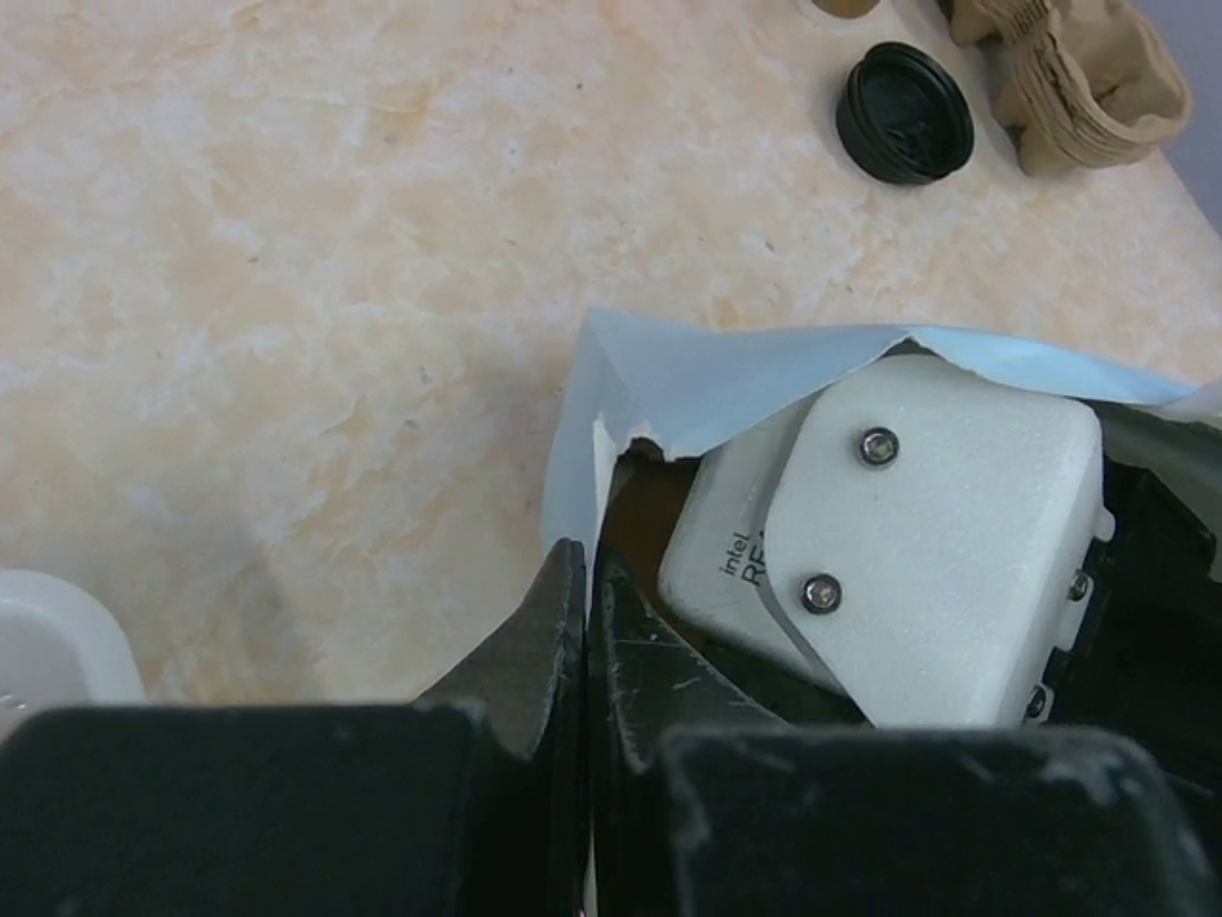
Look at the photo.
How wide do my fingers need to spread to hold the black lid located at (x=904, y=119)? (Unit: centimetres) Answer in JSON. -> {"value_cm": 9.2}
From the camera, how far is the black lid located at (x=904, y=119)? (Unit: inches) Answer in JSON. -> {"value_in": 20.8}
